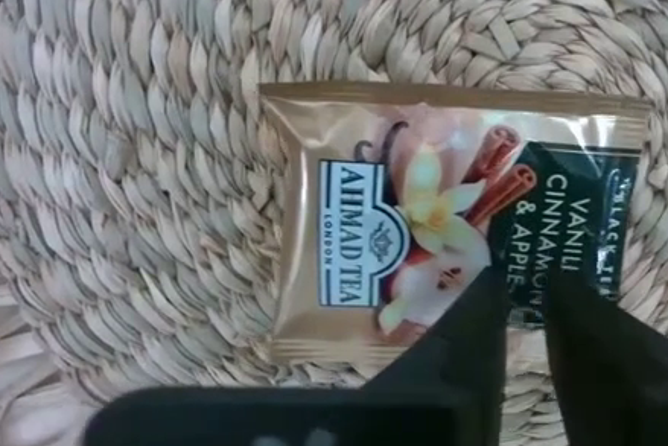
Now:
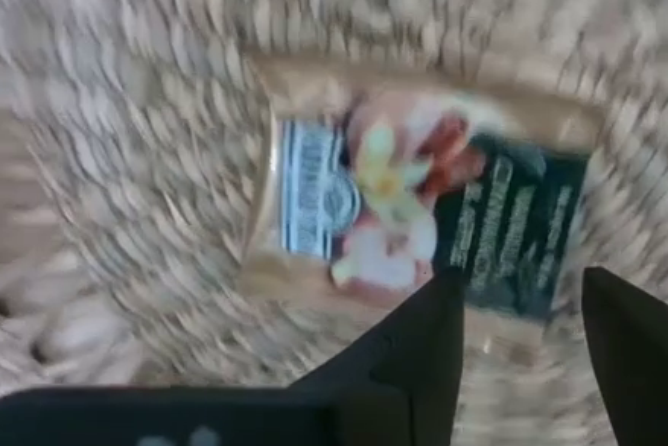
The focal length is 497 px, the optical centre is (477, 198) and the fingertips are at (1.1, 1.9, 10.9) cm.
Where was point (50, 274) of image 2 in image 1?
[2, 363]
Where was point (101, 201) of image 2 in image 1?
[67, 279]
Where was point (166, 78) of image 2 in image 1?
[143, 145]
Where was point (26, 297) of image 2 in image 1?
out of view
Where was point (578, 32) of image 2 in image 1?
[587, 85]
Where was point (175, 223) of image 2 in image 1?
[154, 300]
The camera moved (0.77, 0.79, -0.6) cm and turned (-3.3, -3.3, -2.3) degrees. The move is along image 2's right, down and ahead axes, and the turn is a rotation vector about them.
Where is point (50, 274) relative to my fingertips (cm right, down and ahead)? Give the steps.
Same point in image 1: (2, 363)
Lens distortion: small
With the camera's turn undone = (2, 363) rotated by (3.3, 3.3, 2.3) degrees = (56, 307)
Disparity in y = 307 − 274 = 33 px
Pixels from centre = 307 − 198 = 109 px
Depth = (focal length × move down − pixels from centre × move ahead) ÷ disparity = (497 × 0.79 − 109 × (-0.6)) ÷ 33 = (392.63 − (-65.4)) ÷ 33 = 458.03 ÷ 33 = 13.9 cm
Right of the camera ≈ -12.1 cm
Down from the camera ≈ 2.2 cm
From the fingertips = (right, down, depth) − fingertips = (-12.1, 2.2, 13.9) − (1.1, 1.9, 10.9) = (-13.2, 0.3, 3.0) cm
Is that point where the fingertips would close? no
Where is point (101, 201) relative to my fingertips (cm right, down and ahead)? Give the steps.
Same point in image 1: (67, 279)
Lens distortion: small
With the camera's turn undone = (67, 279) rotated by (3.3, 3.3, 2.3) degrees = (113, 232)
Disparity in y = 232 − 201 = 31 px
Pixels from centre = 232 − 198 = 34 px
Depth = (focal length × move down − pixels from centre × move ahead) ÷ disparity = (497 × 0.79 − 34 × (-0.6)) ÷ 31 = (392.63 − (-20.4)) ÷ 31 = 413.03 ÷ 31 = 13.3 cm
Right of the camera = (x − centre x) × depth ÷ focal length = (101 − 477) × 13.3 ÷ 497 = -10.1 cm
Down from the camera = (y − centre y) × depth ÷ focal length = (201 − 198) × 13.3 ÷ 497 = 0.1 cm
From the fingertips = (right, down, depth) − fingertips = (-10.1, 0.1, 13.3) − (1.1, 1.9, 10.9) = (-11.2, -1.8, 2.4) cm
Is that point where the fingertips would close? no
